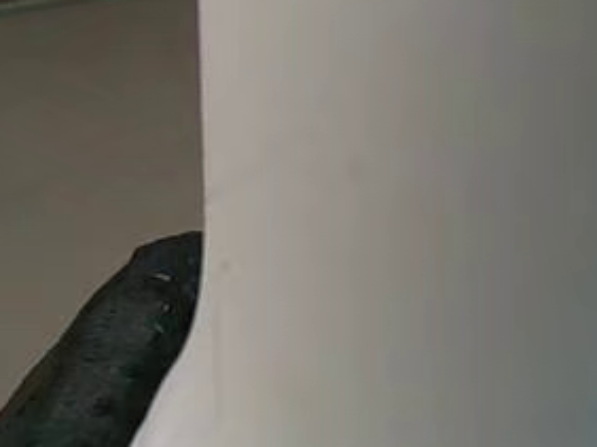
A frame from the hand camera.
> Report the point-to-point distance between point (125, 323) and the leg near (551, 202). Use m.
roughly 0.04 m
> Report the point-to-point distance between point (339, 331) and point (276, 43). Use m.
roughly 0.02 m
> Report the point-to-point distance between point (426, 212) and point (96, 439). Use m.
roughly 0.03 m
> Report the point-to-point distance between point (329, 90) and point (481, 34). Use m.
roughly 0.01 m
> For this image, determine the depth of point (329, 90). Use m.
roughly 0.06 m
